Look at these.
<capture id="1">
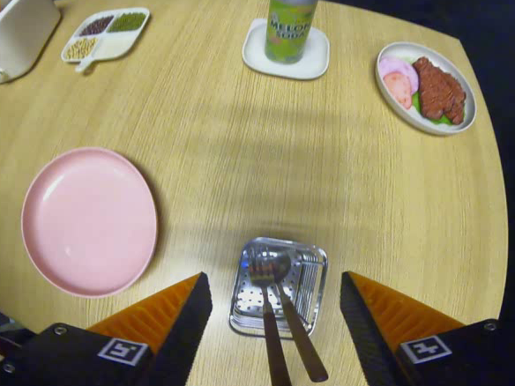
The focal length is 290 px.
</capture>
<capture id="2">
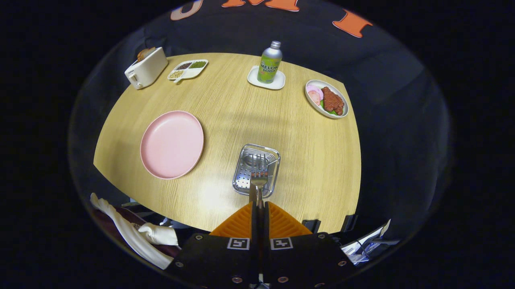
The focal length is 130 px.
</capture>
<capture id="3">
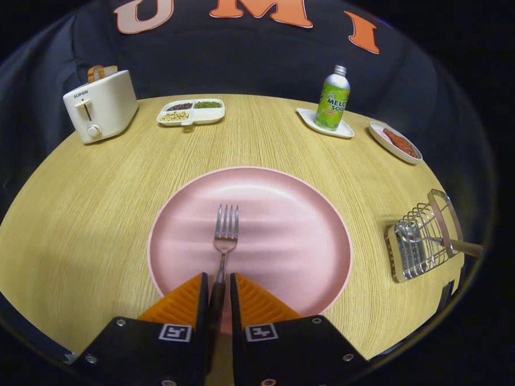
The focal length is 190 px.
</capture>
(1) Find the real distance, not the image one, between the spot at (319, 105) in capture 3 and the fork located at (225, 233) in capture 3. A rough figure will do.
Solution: About 398 millimetres apart.
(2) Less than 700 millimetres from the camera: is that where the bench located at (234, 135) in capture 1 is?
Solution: Yes
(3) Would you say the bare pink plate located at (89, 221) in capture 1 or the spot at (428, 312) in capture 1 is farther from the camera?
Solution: the bare pink plate located at (89, 221) in capture 1
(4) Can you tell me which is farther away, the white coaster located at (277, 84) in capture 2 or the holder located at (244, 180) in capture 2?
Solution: The white coaster, I'd say.
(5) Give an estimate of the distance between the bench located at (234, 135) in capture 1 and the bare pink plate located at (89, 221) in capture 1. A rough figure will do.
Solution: The distance is about 225 millimetres.
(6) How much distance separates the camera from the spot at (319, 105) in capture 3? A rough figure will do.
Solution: About 389 millimetres from the camera.
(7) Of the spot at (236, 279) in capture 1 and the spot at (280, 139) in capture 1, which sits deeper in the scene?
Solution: Looks like the spot at (280, 139) in capture 1.
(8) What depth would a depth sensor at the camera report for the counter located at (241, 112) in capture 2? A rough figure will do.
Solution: Its depth is about 366 millimetres.
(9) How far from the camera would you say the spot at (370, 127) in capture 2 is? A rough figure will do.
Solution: It's roughly 590 millimetres from the lens.
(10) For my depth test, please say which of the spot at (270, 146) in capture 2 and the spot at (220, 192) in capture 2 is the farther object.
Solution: My answer is the spot at (270, 146) in capture 2.
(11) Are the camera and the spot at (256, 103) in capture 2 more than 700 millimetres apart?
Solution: No
